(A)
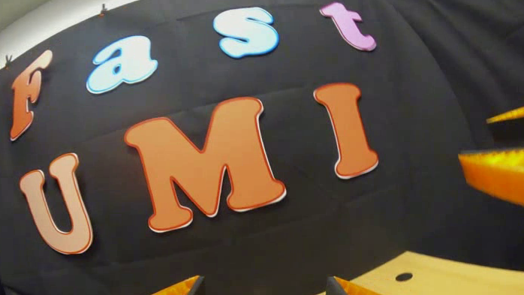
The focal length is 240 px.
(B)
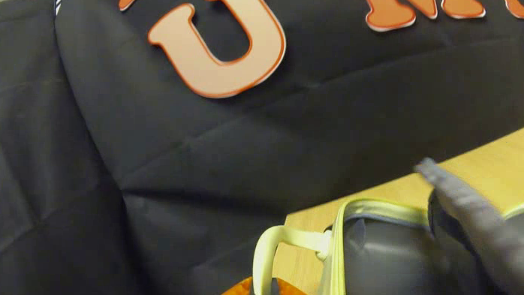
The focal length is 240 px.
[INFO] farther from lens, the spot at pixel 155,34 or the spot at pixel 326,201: spot at pixel 326,201
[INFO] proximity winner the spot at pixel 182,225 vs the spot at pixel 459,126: spot at pixel 459,126
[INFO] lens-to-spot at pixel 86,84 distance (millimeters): 586
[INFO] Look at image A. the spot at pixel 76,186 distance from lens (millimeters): 536
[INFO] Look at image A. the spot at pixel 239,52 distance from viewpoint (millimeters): 699
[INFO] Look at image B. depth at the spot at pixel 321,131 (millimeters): 583
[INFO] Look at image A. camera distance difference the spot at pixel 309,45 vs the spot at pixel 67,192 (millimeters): 210
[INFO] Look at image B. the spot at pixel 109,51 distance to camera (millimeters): 553
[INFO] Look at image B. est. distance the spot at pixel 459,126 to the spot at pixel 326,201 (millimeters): 468
